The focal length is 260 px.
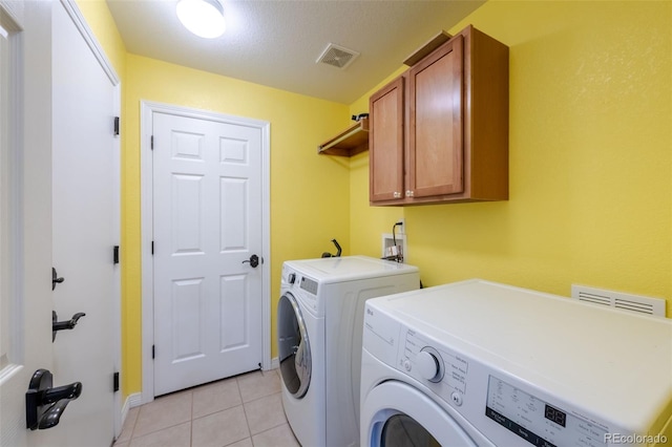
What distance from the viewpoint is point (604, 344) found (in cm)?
62

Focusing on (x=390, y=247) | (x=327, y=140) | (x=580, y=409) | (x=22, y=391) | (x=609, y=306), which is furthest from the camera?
(x=327, y=140)

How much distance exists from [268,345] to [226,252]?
87cm

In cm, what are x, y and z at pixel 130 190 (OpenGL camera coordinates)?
(-140, 23, -178)

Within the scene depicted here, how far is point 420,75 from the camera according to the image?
4.47ft

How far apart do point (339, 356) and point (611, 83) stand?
159 centimetres

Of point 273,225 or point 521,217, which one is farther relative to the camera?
point 273,225

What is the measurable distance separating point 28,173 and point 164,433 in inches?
68.8

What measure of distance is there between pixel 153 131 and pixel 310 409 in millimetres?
2046

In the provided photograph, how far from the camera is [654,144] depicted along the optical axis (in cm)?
88

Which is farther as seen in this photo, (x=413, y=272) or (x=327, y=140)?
(x=327, y=140)

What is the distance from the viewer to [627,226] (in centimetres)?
94

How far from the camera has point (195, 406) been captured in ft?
5.83

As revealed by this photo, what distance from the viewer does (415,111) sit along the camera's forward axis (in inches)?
55.1

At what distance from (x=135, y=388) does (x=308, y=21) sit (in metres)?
2.63

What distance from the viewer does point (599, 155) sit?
100 cm

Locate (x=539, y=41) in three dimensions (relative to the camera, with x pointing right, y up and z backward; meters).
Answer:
(0.92, 0.82, -1.17)

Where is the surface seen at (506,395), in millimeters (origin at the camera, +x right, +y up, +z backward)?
(328, -330, -500)

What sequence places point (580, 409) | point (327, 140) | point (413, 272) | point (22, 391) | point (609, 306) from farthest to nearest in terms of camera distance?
point (327, 140)
point (413, 272)
point (609, 306)
point (22, 391)
point (580, 409)

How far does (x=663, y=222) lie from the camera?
871 mm

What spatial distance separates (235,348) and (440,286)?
176 cm

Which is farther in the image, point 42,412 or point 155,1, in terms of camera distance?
point 155,1

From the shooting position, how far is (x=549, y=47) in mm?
1137
